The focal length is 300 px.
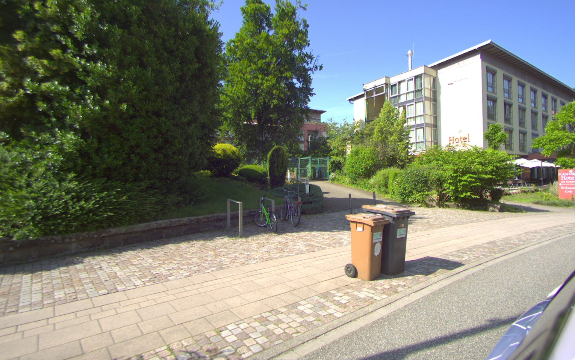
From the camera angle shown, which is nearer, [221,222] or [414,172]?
[221,222]

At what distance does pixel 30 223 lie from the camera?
17.4 ft

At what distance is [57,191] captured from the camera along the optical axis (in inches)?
233

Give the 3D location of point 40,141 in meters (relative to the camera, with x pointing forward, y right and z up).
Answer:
(6.19, -5.05, 0.70)

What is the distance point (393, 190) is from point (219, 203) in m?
11.9

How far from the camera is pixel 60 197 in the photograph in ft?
19.5

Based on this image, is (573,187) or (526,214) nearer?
(526,214)

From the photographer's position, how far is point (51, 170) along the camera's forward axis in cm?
613

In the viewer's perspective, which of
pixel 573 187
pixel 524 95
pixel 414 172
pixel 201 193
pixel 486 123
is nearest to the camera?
pixel 201 193

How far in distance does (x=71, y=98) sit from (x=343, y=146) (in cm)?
2146

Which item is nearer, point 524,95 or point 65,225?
point 65,225

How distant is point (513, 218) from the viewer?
11.3m

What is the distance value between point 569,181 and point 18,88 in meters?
29.3

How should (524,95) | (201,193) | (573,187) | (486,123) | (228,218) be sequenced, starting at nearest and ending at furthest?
(228,218), (201,193), (573,187), (486,123), (524,95)

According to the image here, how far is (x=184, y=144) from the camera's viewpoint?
8375 millimetres

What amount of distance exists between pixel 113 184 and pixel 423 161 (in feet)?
49.0

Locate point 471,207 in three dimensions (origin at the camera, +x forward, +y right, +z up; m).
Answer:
(14.86, 9.38, -1.48)

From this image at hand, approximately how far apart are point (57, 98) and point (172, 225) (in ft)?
11.7

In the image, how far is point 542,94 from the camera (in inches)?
1576

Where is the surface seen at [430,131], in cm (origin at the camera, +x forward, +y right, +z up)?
(3510, 1735, 508)

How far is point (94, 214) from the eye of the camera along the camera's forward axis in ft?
20.2

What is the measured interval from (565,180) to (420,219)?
1792 centimetres

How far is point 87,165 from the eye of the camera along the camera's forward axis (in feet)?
21.5
